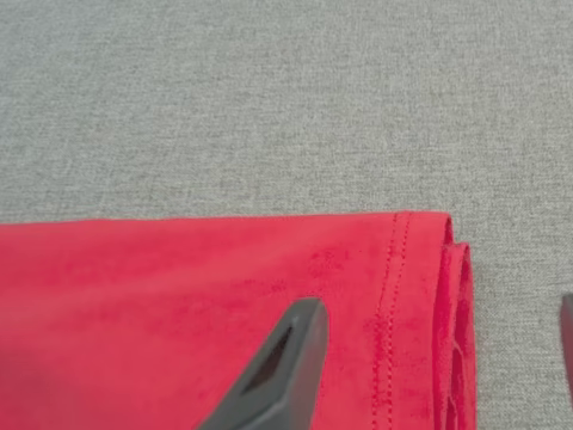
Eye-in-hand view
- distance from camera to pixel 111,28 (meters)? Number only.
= 0.32
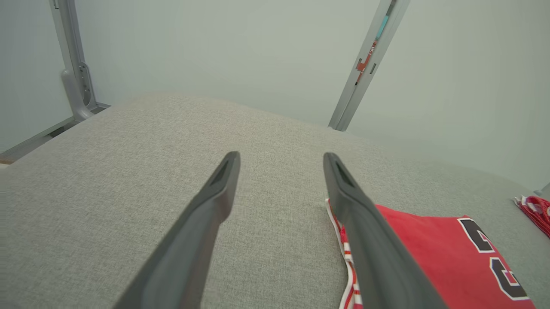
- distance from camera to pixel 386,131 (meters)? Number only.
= 0.80
